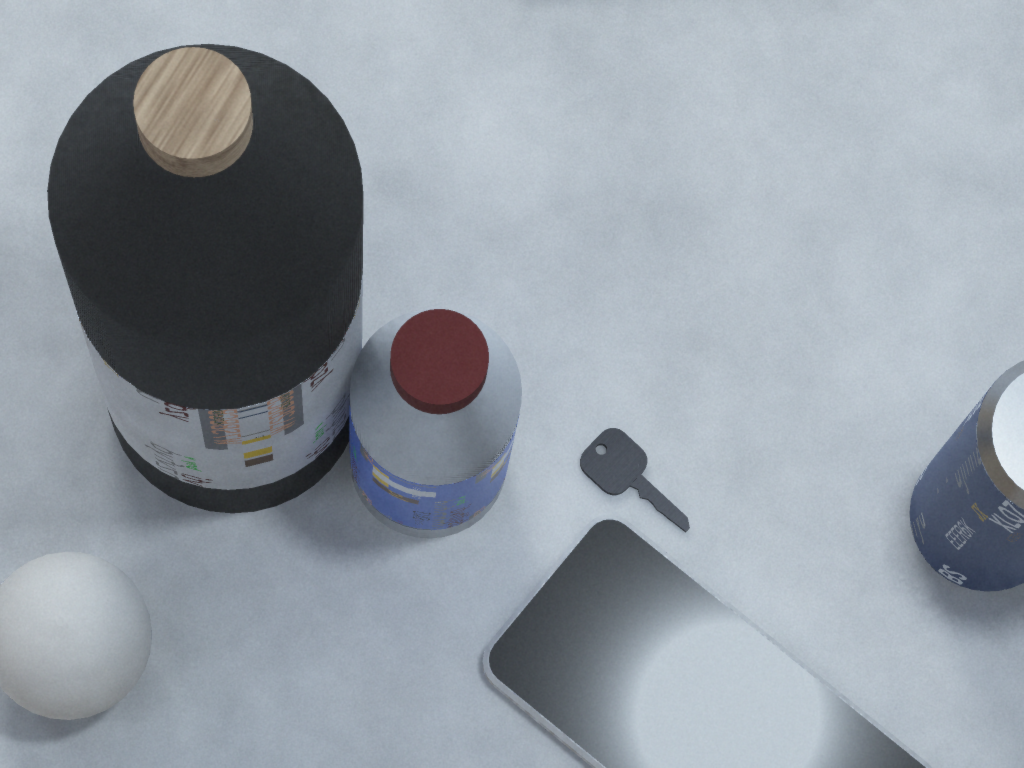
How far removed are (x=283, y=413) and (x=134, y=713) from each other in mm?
159

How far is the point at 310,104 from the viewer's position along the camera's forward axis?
903 mm

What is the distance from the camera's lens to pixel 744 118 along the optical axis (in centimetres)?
116.9

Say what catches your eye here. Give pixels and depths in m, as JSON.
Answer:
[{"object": "bottle", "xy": [432, 421], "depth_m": 1.006}, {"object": "key", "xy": [626, 472], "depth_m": 1.133}]

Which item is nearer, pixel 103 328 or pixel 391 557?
pixel 103 328

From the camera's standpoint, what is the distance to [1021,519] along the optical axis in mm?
1017

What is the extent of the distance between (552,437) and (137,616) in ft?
0.532

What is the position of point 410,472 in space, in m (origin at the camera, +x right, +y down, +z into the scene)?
(-0.032, 0.028, 1.028)

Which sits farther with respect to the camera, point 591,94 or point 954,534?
point 591,94

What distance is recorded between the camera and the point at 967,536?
1.069 m

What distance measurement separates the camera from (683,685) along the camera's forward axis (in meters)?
1.111

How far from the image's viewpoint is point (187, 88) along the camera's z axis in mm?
836

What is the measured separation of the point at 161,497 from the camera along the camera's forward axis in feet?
3.695

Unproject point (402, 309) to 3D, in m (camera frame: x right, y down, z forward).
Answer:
(-0.038, -0.026, 1.146)

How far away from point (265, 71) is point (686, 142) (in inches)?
11.67

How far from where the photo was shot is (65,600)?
1061 mm

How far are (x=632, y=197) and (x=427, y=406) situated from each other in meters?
0.197

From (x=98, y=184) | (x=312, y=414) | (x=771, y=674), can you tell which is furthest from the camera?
(x=771, y=674)
